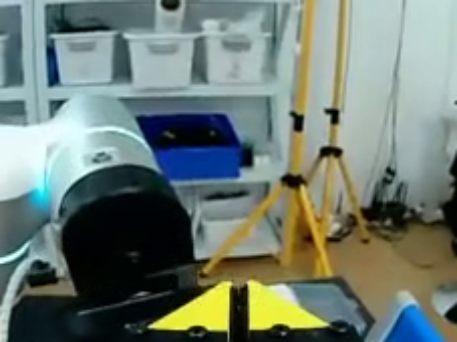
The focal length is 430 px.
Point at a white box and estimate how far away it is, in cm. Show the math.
Position in the image: (160, 55)
Opposite edges: (131, 60), (192, 60)
Size in pixels = 192 − 131 = 61 px
Physical size ≈ 24.9 cm
Distance from the camera = focal length × physical size / size in pixels = 430 × 24.9 / 61 = 175.5 cm
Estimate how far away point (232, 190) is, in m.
2.413
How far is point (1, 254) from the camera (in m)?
0.306
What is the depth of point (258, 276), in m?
2.092
